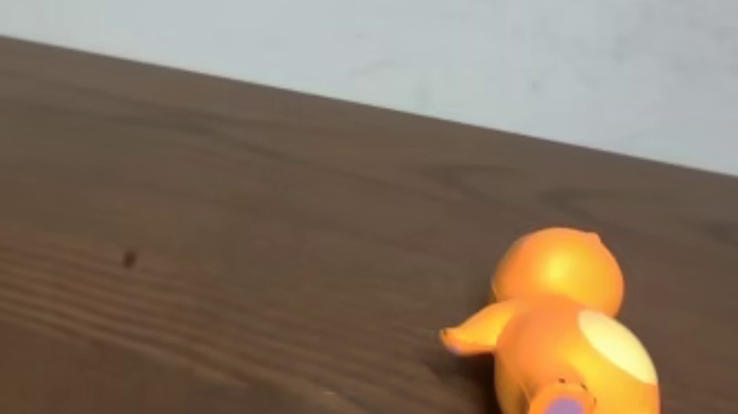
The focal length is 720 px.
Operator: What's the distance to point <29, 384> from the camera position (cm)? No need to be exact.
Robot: 32
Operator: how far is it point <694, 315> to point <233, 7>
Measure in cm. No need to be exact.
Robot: 43
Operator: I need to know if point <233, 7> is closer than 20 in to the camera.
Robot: no
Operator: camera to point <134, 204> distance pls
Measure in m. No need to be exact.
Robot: 0.45
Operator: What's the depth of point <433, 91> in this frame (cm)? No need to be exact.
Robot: 62
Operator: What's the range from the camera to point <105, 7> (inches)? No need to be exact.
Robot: 25
